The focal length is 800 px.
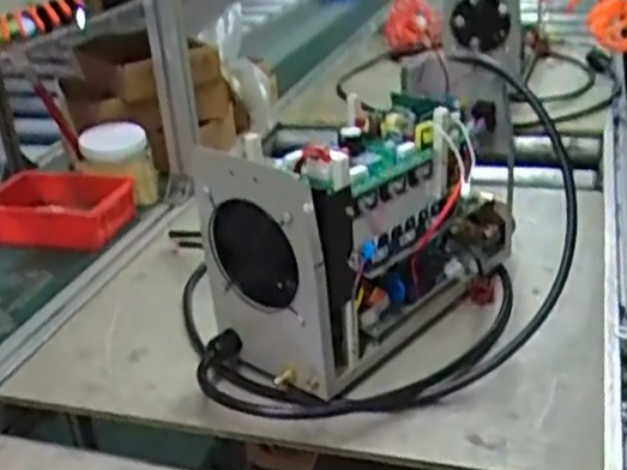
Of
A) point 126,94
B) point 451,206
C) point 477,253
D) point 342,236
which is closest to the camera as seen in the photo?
point 342,236

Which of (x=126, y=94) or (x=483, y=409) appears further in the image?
(x=126, y=94)

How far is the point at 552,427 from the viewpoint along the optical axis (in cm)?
70.3

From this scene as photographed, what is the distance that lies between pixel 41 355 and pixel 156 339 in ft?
0.425

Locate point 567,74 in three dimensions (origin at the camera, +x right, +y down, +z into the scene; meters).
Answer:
(0.646, -0.407, 2.026)

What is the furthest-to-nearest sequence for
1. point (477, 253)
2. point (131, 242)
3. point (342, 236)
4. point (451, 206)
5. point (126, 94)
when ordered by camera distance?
point (126, 94) > point (131, 242) > point (477, 253) > point (451, 206) > point (342, 236)

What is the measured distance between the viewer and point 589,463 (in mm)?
675

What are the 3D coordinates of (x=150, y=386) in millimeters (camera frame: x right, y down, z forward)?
(-165, 153, 812)

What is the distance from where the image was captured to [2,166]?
1368 millimetres

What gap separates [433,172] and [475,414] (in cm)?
24.9

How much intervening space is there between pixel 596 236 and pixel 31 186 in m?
0.847

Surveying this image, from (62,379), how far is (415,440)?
0.383 meters

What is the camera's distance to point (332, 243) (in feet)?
2.364

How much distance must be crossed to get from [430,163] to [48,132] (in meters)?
0.964

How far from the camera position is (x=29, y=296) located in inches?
39.18

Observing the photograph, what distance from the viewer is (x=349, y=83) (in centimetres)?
223.9

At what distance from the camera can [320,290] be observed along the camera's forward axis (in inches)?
27.91

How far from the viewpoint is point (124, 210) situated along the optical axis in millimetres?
1207

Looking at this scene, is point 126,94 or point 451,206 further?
point 126,94

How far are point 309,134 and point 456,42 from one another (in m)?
0.402

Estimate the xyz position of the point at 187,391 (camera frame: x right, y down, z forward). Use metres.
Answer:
(-0.124, 0.155, 0.794)

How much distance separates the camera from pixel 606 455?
686 millimetres

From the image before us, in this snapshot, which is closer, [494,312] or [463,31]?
[494,312]
